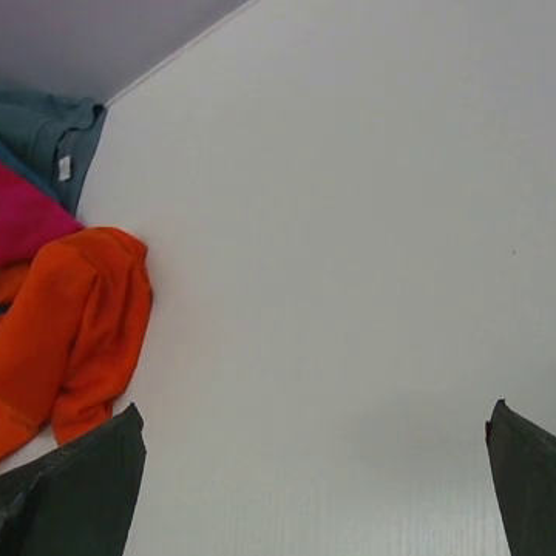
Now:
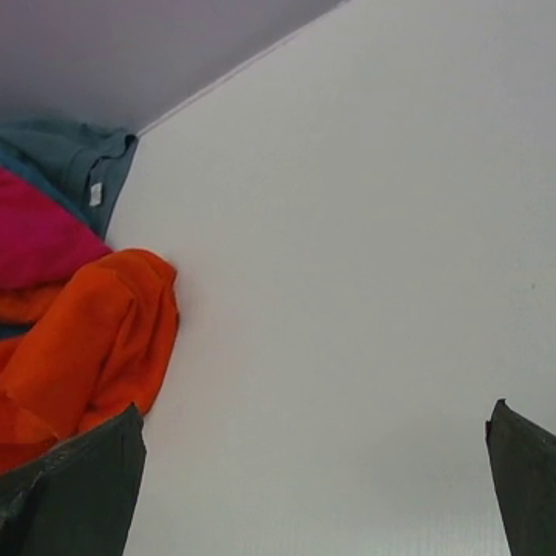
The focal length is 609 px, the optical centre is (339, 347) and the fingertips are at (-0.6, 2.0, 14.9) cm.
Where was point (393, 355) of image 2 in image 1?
[374, 330]
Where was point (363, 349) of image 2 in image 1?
[343, 324]
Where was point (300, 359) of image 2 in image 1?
[277, 335]
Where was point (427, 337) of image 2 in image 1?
[409, 310]
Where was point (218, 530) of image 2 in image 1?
[202, 515]
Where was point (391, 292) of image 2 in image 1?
[371, 265]
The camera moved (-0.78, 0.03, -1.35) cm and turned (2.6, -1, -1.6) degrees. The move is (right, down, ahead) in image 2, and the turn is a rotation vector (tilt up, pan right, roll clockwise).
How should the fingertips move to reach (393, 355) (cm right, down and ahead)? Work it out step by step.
In image 1: (374, 330)
Lens distortion: small
With the camera's turn undone = (374, 330) rotated by (-2.6, 1, 1.6) degrees = (385, 359)
Disparity in x = 385 − 393 = -8 px, too small to triangulate
Depth by eye ≈ 34.4 cm
Right of the camera = (x − centre x) × depth / focal length = (393 − 339) × 34.4 / 609 = 3.1 cm
Down from the camera = (y − centre y) × depth / focal length = (355 − 347) × 34.4 / 609 = 0.5 cm
From the fingertips = (right, down, depth) − fingertips = (3.1, 0.5, 34.4) − (-0.6, 2.0, 14.9) = (3.7, -1.5, 19.5) cm
Is that point where the fingertips would close? no
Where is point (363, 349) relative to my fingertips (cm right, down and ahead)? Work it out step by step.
In image 1: (343, 324)
Lens distortion: small
With the camera's turn undone = (343, 324) rotated by (-2.6, 1, 1.6) degrees = (354, 352)
Disparity in x = 354 − 363 = -9 px, too small to triangulate
Depth by eye ≈ 36.0 cm
Right of the camera = (x − centre x) × depth / focal length = (363 − 339) × 36.0 / 609 = 1.4 cm
Down from the camera = (y − centre y) × depth / focal length = (349 − 347) × 36.0 / 609 = 0.1 cm
From the fingertips = (right, down, depth) − fingertips = (1.4, 0.1, 36.0) − (-0.6, 2.0, 14.9) = (2.0, -1.9, 21.1) cm
Is that point where the fingertips would close? no
